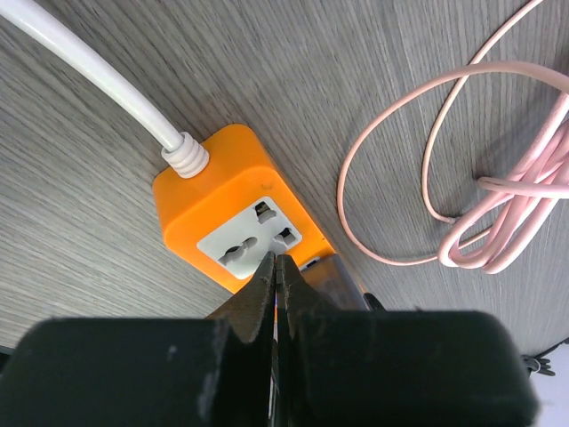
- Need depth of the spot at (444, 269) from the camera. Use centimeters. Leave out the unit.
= 29.2
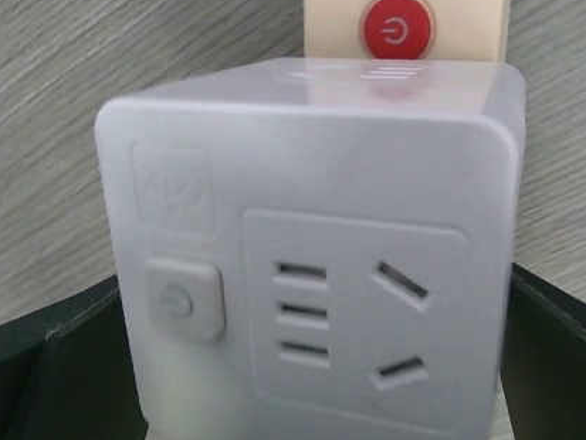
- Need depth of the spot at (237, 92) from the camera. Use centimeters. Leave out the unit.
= 8.0
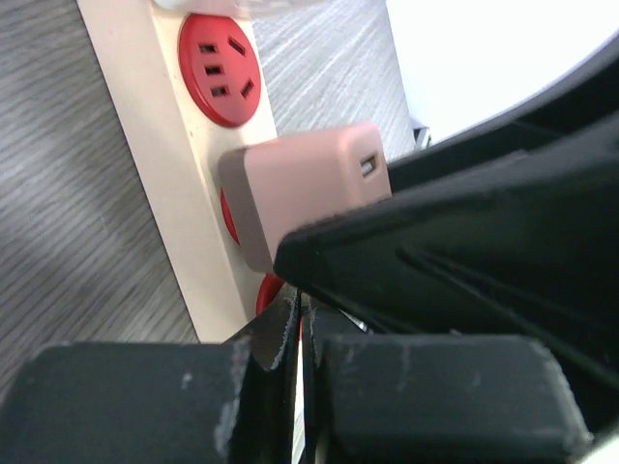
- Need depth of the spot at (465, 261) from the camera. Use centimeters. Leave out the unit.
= 8.2
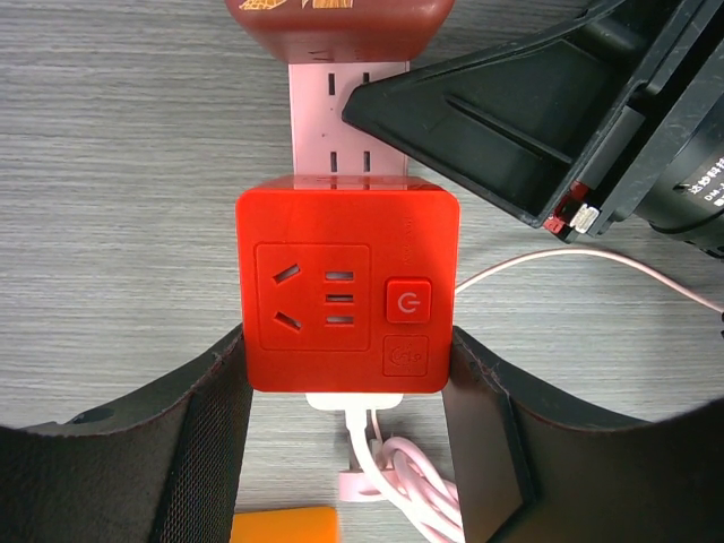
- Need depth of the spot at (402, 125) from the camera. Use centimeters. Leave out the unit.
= 15.6
